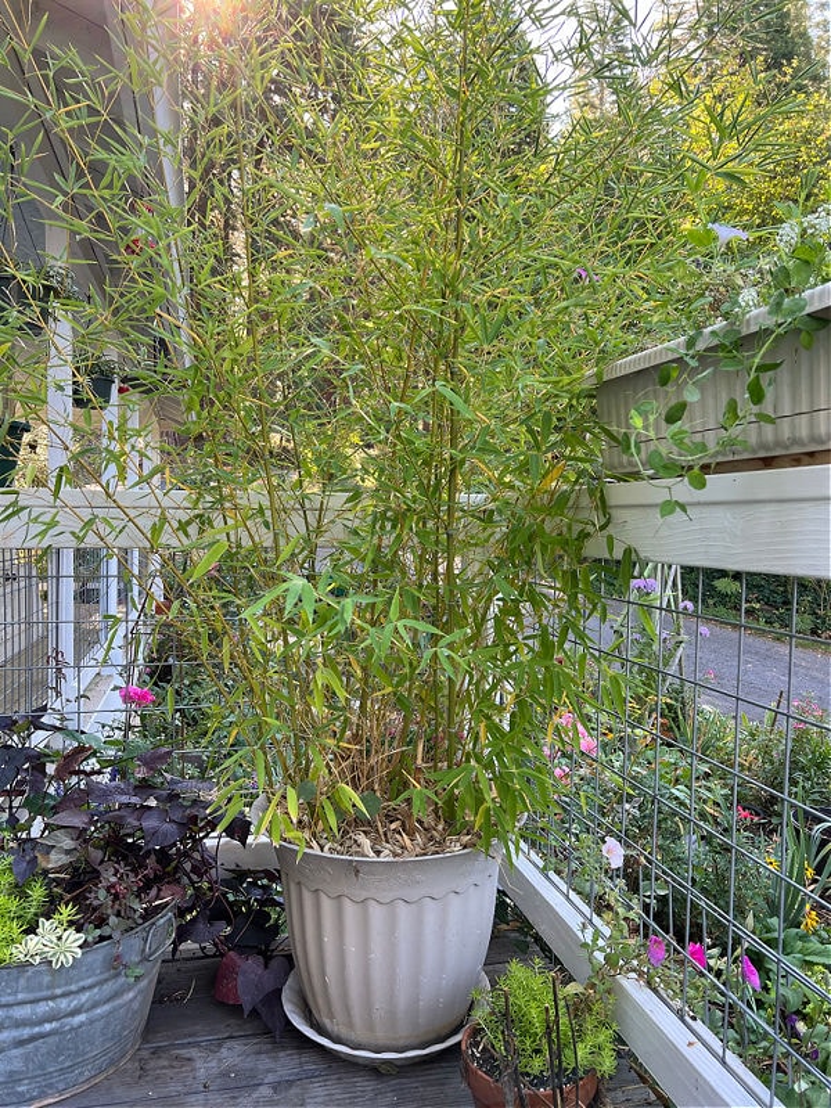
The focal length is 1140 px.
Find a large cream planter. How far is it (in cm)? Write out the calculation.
Pixel: (389, 943)
Endpoints: (290, 932), (486, 952)
Size in pixels = sqrt((486 - 290)^2 + (952 - 932)^2) = 197 px
True size ≈ 36.0 cm
Distance from the camera = focal length * true size / size in pixels = 1140 * 36.0 / 197 = 208.3 cm
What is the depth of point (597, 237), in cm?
187.1
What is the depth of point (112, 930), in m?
2.043
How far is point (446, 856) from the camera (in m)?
2.038
